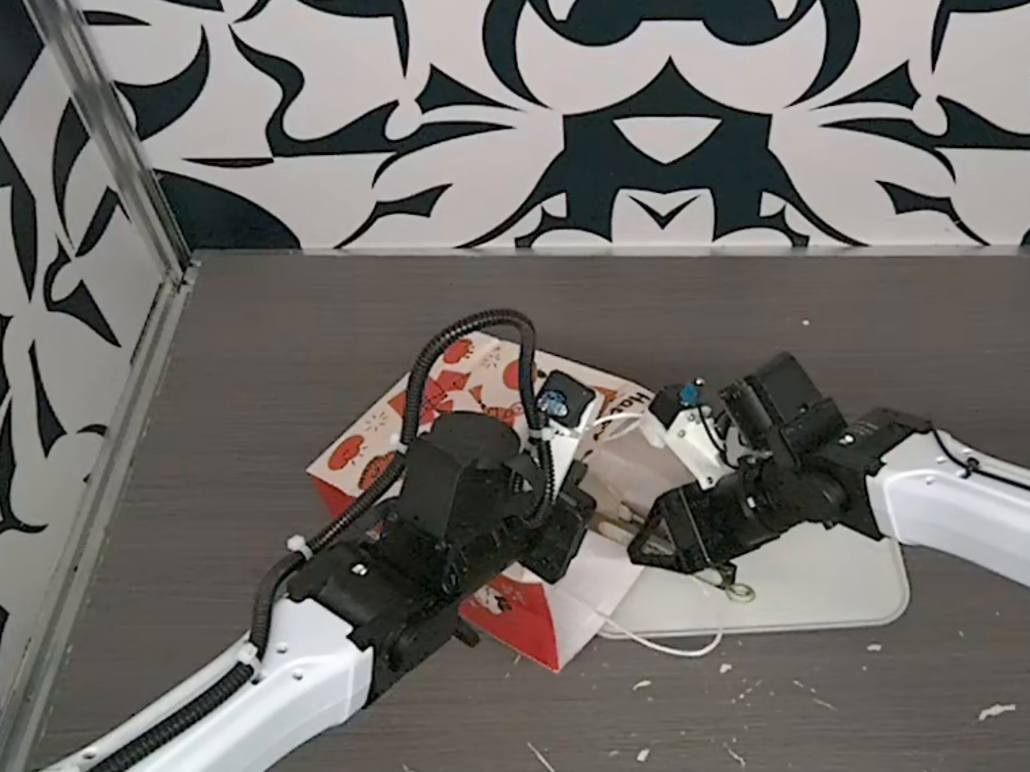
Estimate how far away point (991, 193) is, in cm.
121.1
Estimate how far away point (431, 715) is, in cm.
88.9
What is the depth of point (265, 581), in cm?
58.3
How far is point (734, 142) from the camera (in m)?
1.156
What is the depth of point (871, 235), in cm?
127.1
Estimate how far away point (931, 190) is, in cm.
122.5
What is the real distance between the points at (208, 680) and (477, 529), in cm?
17.9
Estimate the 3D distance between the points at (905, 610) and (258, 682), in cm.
60.8
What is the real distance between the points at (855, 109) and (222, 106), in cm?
68.6
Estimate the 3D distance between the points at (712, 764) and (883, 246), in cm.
67.9
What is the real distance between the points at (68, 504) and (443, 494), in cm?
66.8
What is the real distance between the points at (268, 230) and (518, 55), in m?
0.388
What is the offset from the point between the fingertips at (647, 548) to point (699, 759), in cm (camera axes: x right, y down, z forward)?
4.3, 17.3, -1.8
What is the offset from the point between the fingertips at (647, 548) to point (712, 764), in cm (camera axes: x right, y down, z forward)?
5.4, 17.7, -1.8
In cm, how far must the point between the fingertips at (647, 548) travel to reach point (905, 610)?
24.9
